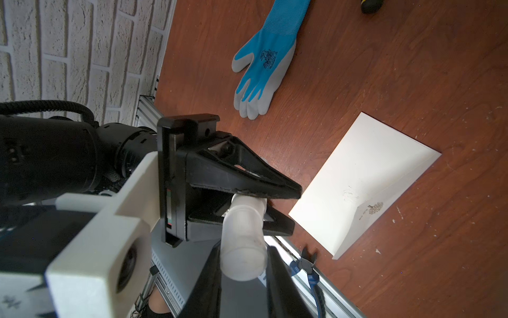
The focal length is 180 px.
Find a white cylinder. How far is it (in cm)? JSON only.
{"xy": [244, 256], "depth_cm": 8.2}
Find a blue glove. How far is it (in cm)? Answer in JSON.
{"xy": [267, 52], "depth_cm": 34.7}
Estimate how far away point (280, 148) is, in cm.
36.6
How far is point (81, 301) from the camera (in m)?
0.059
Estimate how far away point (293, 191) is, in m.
0.121
